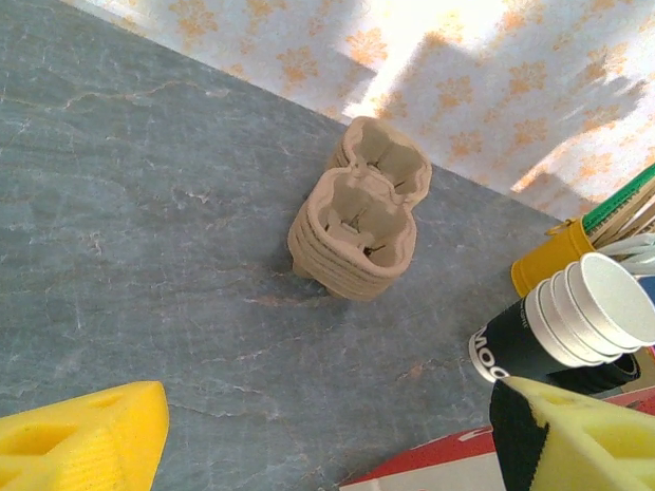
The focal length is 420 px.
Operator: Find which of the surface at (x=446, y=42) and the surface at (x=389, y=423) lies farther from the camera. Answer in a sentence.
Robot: Between the surface at (x=446, y=42) and the surface at (x=389, y=423), the object deeper in the scene is the surface at (x=446, y=42).
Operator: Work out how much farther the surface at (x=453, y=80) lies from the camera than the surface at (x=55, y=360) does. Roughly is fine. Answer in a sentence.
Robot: Relative to the camera, the surface at (x=453, y=80) is deeper than the surface at (x=55, y=360) by 29 centimetres.
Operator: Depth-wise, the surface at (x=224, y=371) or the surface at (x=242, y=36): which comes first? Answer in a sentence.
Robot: When the surface at (x=224, y=371) and the surface at (x=242, y=36) are compared by distance to the camera, the closer is the surface at (x=224, y=371).
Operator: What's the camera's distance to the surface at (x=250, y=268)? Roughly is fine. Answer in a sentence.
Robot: The camera sees the surface at (x=250, y=268) at a depth of 40 centimetres.
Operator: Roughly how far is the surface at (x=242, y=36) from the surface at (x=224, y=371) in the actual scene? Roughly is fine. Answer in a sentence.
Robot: The surface at (x=242, y=36) and the surface at (x=224, y=371) are 42 centimetres apart.
